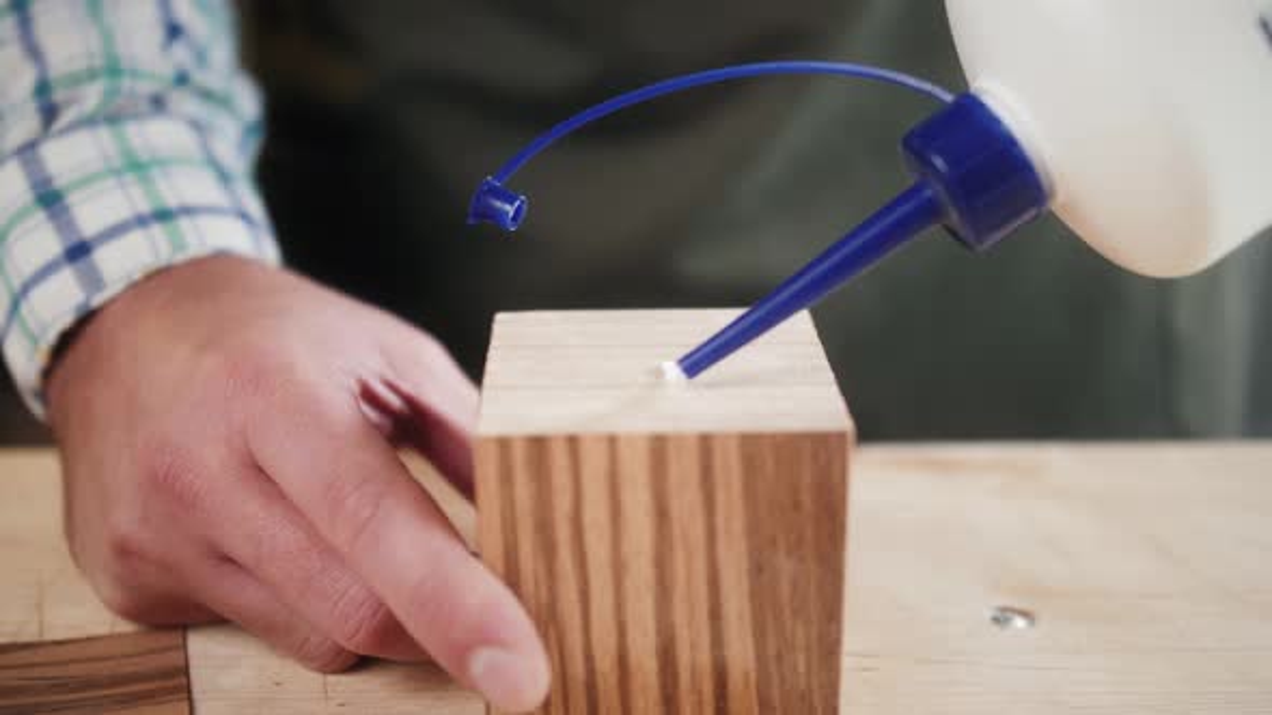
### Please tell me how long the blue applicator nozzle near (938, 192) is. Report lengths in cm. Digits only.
13

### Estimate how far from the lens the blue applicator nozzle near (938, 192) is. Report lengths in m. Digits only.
0.42

